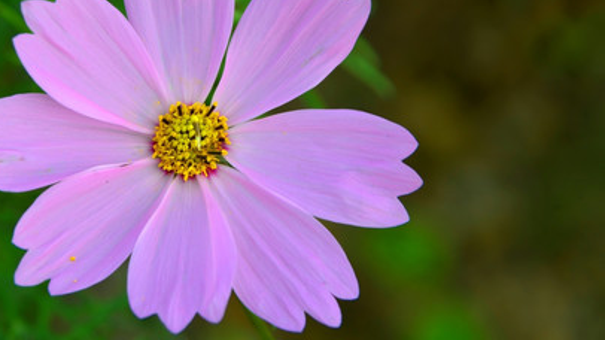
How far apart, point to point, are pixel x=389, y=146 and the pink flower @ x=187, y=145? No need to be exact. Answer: 4 cm.
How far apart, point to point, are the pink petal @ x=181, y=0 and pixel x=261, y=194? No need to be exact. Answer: 3 cm.
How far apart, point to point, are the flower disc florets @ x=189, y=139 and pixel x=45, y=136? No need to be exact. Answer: 3 cm.
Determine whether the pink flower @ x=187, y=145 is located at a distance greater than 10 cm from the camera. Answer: Yes.
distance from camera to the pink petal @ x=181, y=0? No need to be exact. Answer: 20 cm.
